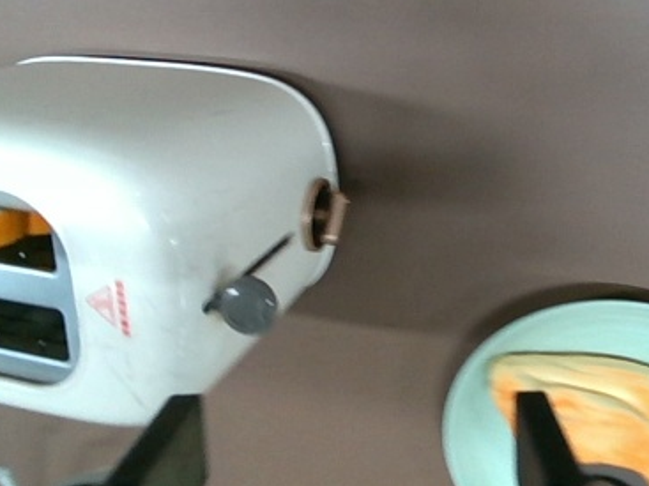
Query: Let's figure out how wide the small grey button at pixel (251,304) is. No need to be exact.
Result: around 24 mm
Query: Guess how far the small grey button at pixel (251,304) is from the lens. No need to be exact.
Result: around 264 mm
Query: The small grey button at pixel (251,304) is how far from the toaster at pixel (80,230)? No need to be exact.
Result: around 69 mm
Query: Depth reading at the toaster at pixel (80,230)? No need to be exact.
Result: around 253 mm
